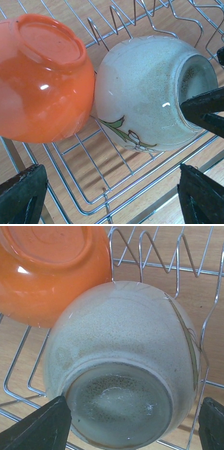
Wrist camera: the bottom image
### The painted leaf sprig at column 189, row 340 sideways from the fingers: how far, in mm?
right: 31 millimetres

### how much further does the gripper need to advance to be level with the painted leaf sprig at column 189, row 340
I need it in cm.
2.4 centimetres

